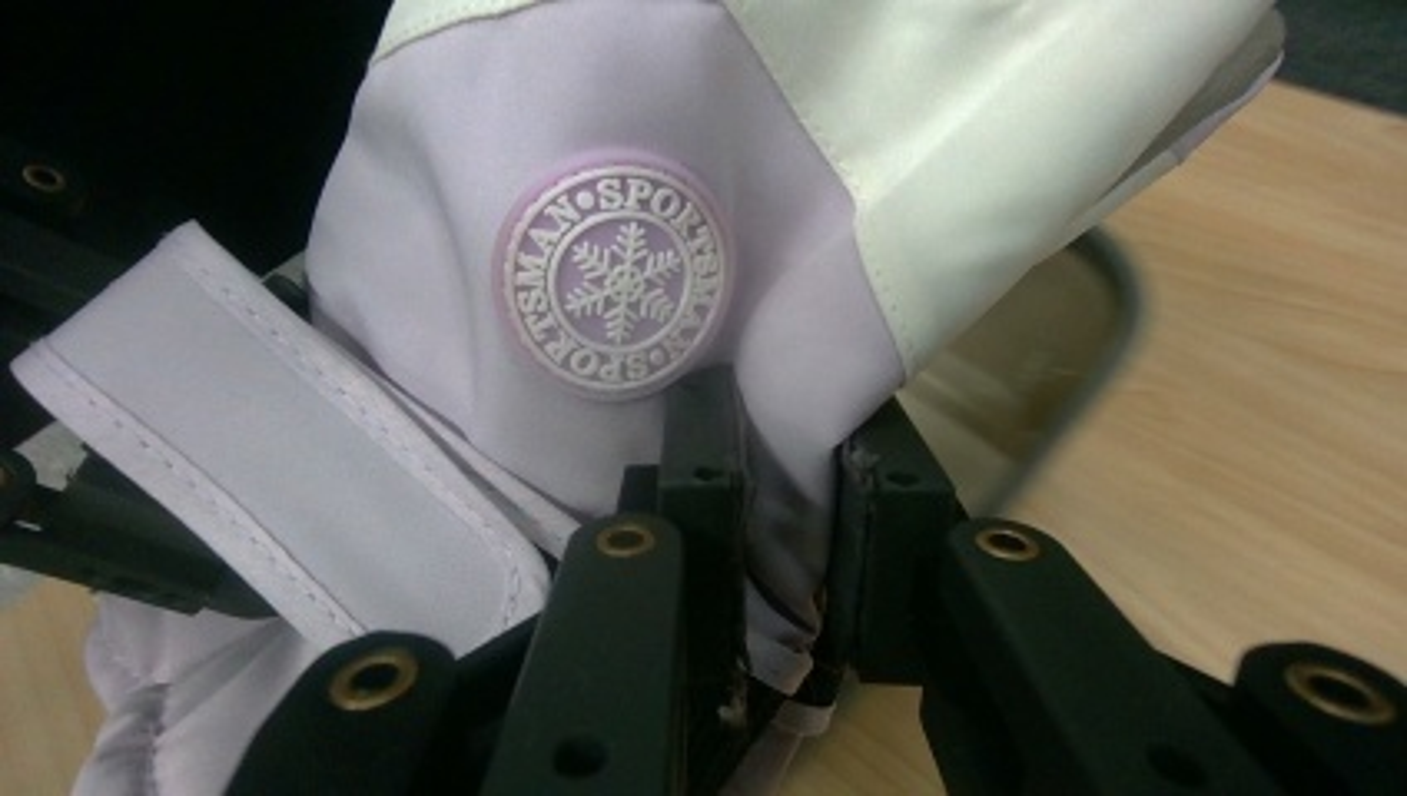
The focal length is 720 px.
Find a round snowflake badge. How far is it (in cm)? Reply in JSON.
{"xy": [612, 253], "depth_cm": 8.1}
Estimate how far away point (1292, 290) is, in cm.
27.8
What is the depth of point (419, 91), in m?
0.080
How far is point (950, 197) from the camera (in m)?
0.080
